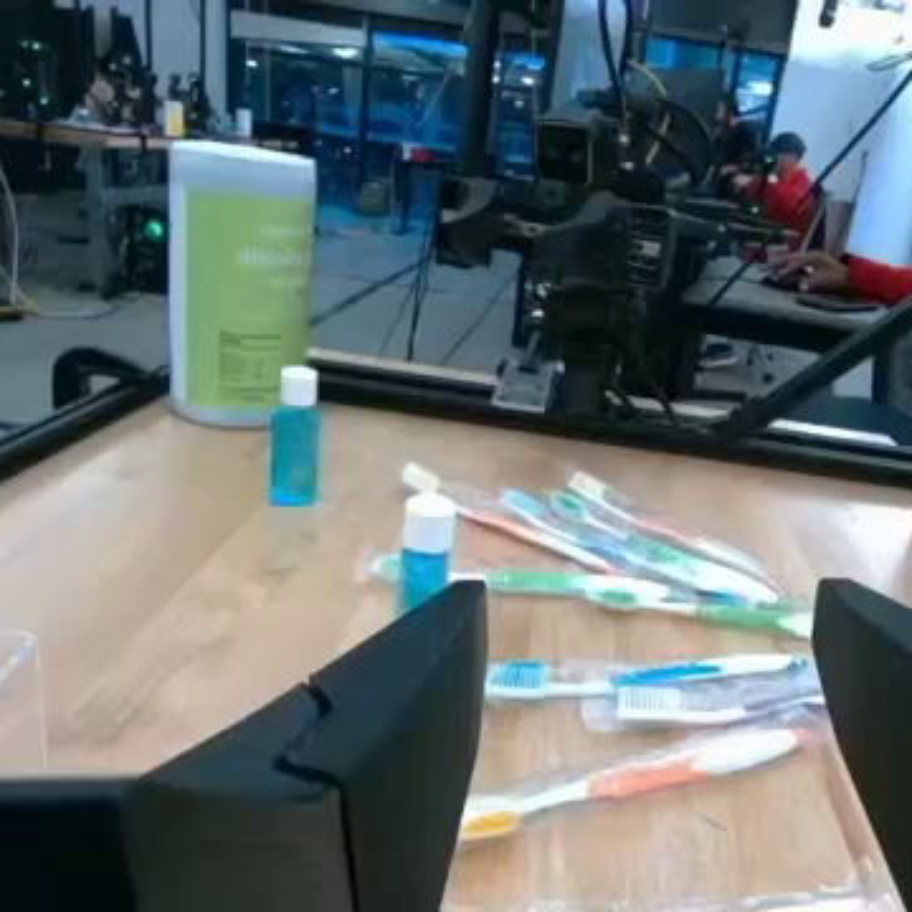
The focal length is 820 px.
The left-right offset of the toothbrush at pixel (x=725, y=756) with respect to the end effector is 5.8 cm right.
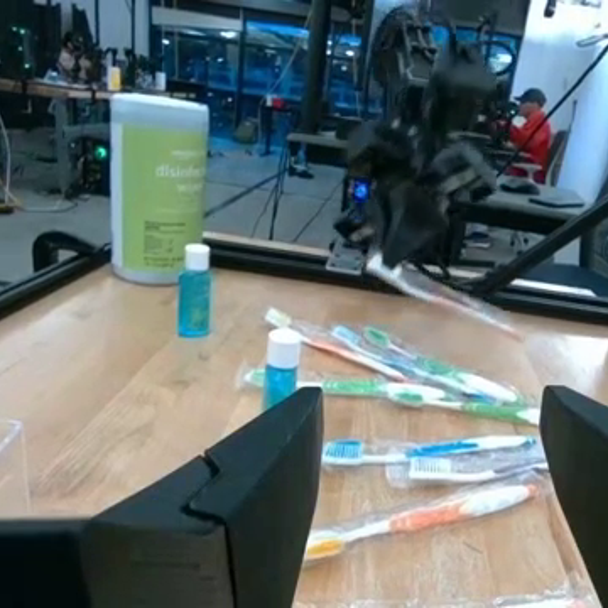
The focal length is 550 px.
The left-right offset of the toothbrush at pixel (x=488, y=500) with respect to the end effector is 6.3 cm right.
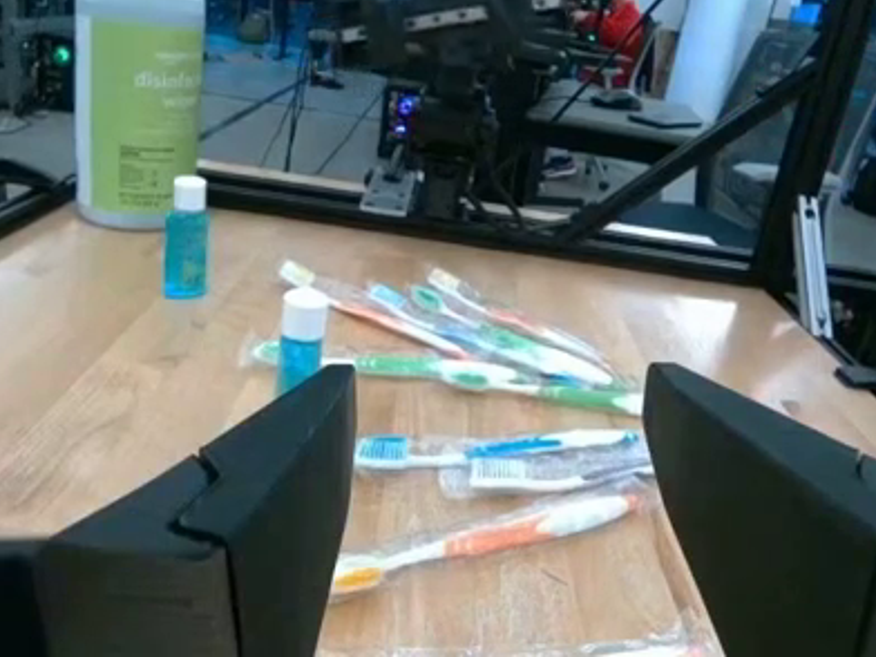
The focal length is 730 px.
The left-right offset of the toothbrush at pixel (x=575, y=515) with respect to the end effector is 6.3 cm right.
